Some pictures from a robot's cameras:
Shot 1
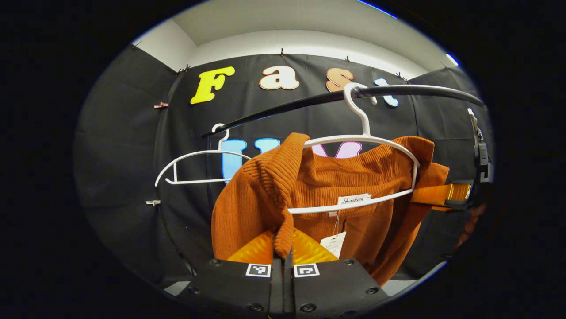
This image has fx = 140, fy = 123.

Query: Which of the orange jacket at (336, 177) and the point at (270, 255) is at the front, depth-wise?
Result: point at (270, 255)
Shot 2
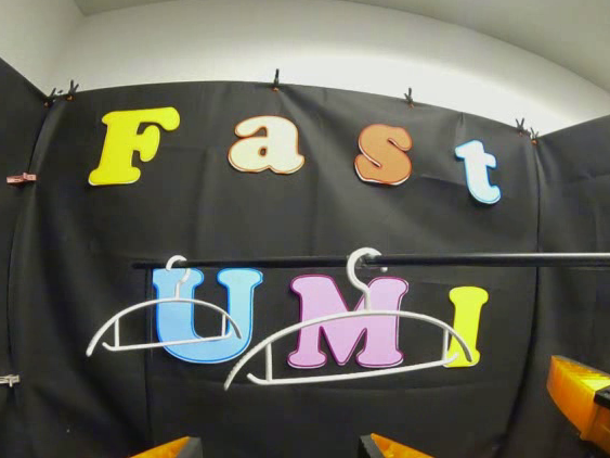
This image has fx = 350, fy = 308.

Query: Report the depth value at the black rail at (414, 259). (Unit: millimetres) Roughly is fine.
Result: 425
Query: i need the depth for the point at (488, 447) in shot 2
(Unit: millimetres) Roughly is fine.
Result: 927
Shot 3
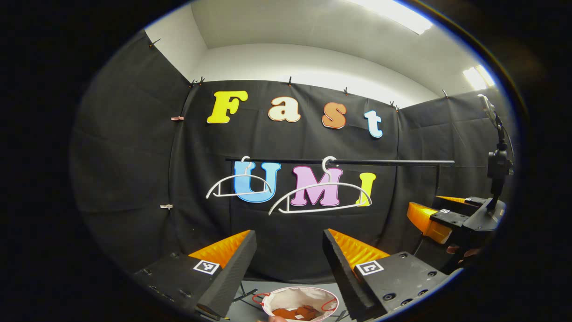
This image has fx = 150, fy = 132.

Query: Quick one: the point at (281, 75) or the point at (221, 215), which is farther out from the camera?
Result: point at (281, 75)
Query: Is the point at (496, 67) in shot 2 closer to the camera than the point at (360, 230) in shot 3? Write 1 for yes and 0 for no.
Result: 0
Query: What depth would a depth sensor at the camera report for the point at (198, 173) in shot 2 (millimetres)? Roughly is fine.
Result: 1044
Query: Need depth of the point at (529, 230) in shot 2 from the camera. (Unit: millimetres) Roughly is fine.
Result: 1126
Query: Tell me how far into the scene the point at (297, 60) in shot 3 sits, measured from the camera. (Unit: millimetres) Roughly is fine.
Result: 1155
